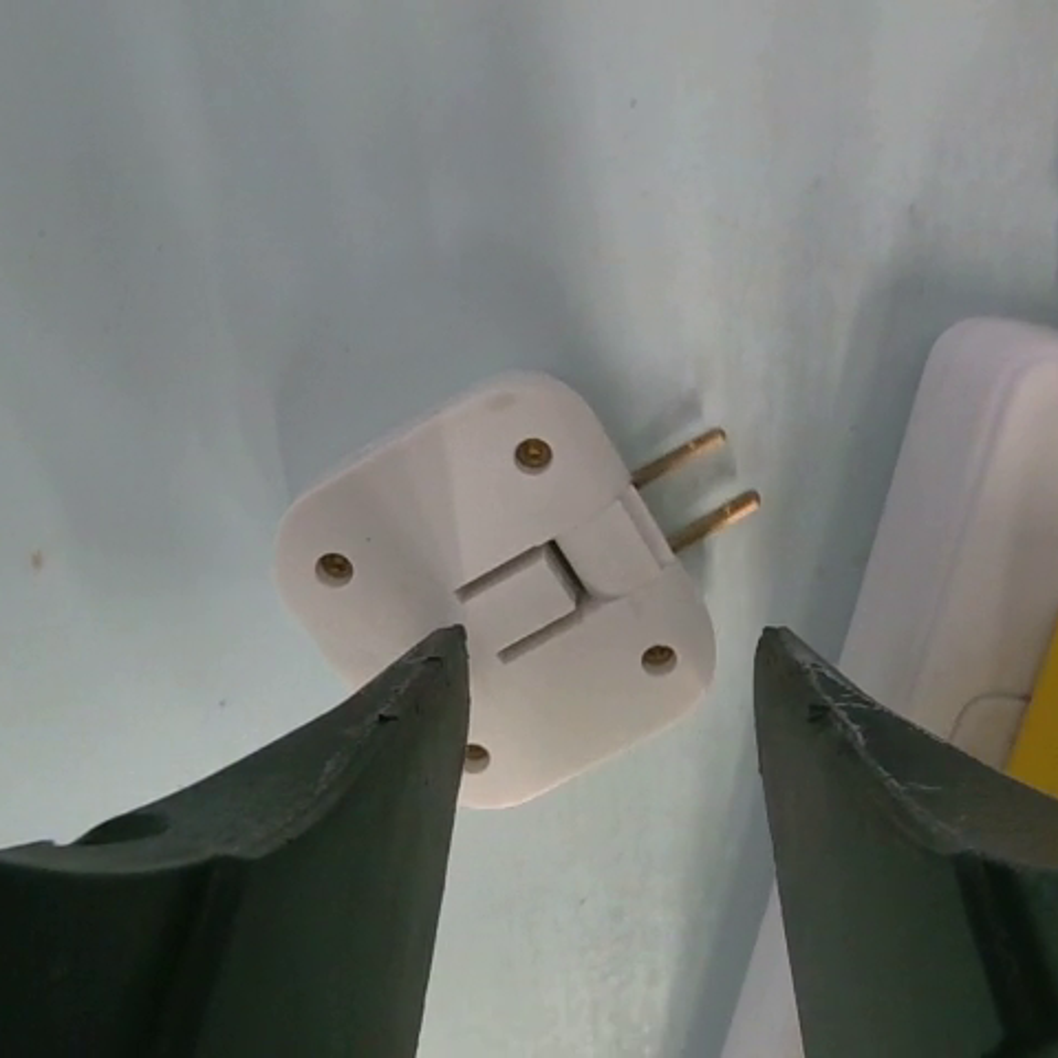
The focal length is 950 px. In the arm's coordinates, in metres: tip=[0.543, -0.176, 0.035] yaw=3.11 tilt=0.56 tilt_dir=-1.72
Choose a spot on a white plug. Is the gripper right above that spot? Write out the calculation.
White plug: pixel (483, 527)
Where the gripper would land: (607, 651)
Gap right in the image ≈ -0.019 m
Gap up in the image ≈ 0.020 m
Image right, in the arm's axes = (cos(yaw), sin(yaw)) = (cos(3.11), sin(3.11)) = (-1.000, 0.032)
Image up, in the arm's axes = (-sin(yaw), cos(yaw)) = (-0.032, -1.000)
Move = gap right × image right + gap up × image up = -0.019 × (-1.000, 0.032) + 0.020 × (-0.032, -1.000) = (0.018, -0.021) m
Goal = tip + move = (0.543, -0.176) + (0.018, -0.021) = (0.561, -0.197) m
Distance to move = √(0.018² + (-0.021)²) = 0.028 m
Lined up (within 0.02 m)? 0.028 ≥ 0.02, so no
